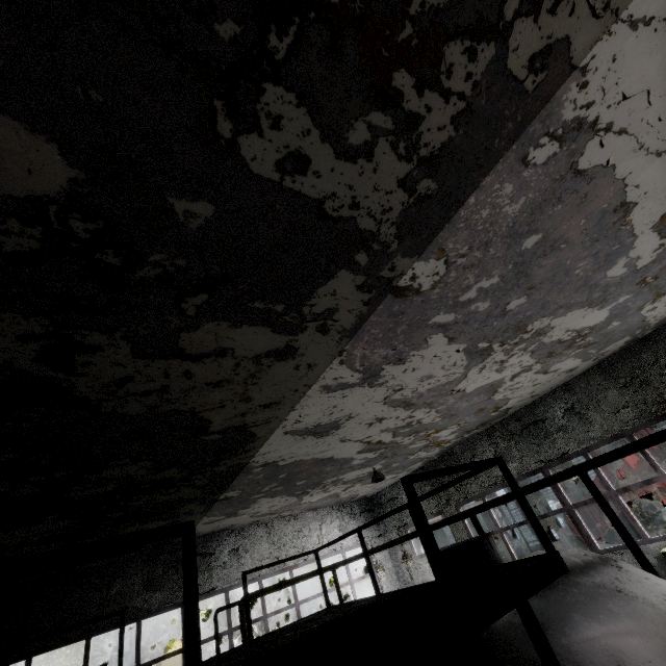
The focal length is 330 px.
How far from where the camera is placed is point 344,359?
205 inches

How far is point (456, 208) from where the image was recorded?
3426 mm

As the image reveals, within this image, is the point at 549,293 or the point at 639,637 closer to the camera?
the point at 639,637

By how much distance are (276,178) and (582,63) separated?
101 inches

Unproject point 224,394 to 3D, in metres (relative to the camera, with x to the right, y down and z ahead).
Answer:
(-1.63, 0.93, 4.99)

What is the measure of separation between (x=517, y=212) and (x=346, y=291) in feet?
6.94

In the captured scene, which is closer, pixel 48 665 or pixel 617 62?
pixel 617 62

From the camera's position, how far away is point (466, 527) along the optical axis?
1277cm

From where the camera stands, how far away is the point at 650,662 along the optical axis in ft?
9.10

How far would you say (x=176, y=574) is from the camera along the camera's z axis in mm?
11742

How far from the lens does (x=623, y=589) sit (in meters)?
3.59

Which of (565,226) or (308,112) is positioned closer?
(308,112)

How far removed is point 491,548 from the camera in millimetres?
4102

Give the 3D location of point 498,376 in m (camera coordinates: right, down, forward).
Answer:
(4.01, 1.04, 8.05)

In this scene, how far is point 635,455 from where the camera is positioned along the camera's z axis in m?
15.2

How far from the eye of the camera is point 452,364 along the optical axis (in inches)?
262

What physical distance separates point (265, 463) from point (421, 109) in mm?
7752

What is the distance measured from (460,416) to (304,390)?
20.7 feet

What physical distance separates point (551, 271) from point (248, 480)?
8209mm

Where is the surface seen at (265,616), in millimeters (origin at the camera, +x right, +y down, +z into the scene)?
(-2466, 10418, 12234)

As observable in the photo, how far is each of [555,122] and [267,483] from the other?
9833 mm

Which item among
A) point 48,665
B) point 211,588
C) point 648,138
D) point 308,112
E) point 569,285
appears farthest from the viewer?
point 48,665

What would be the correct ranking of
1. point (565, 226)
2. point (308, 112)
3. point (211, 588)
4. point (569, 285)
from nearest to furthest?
point (308, 112)
point (565, 226)
point (569, 285)
point (211, 588)
